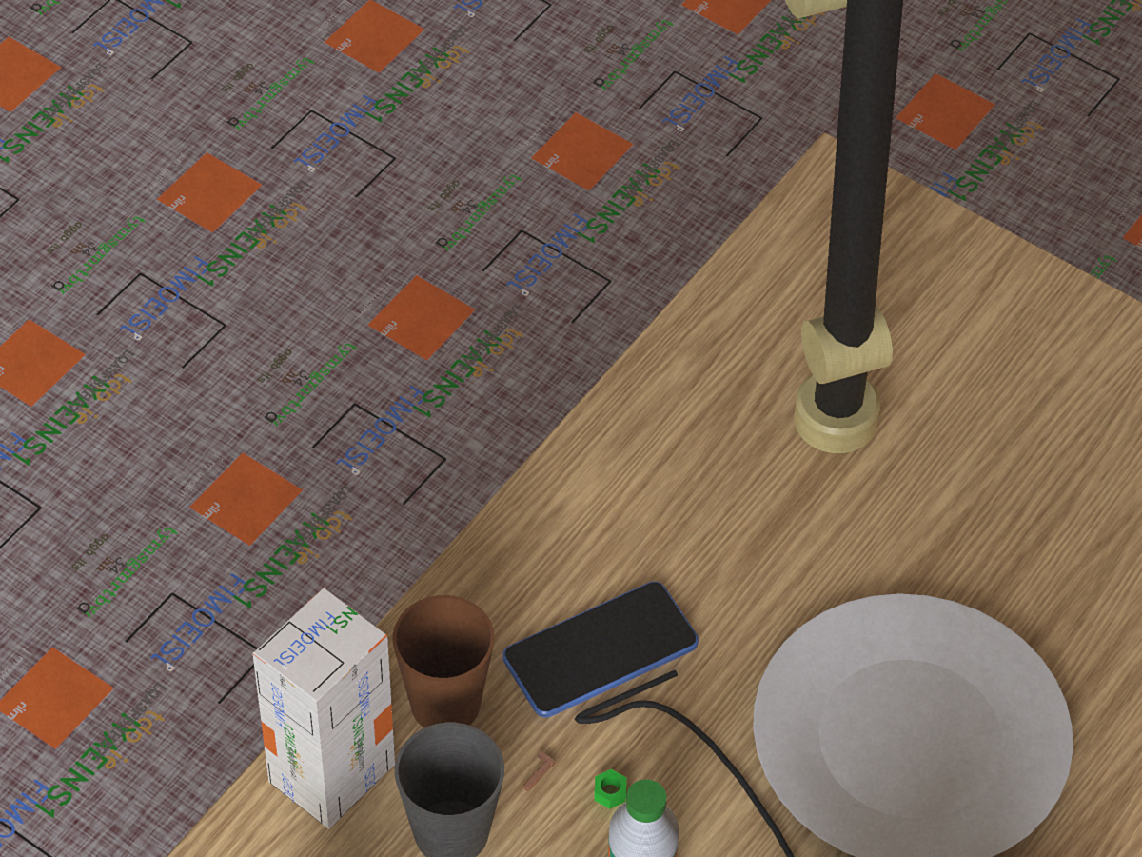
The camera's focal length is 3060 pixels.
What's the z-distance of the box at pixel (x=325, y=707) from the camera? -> 7.6ft.
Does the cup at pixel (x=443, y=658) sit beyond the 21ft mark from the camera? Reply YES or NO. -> NO.
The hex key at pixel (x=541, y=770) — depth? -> 8.2ft.
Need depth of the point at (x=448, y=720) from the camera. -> 8.2ft.
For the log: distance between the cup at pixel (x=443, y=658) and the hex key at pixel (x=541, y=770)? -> 0.4ft.
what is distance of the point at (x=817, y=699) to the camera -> 8.3ft.
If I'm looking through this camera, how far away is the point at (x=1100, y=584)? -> 8.6ft.
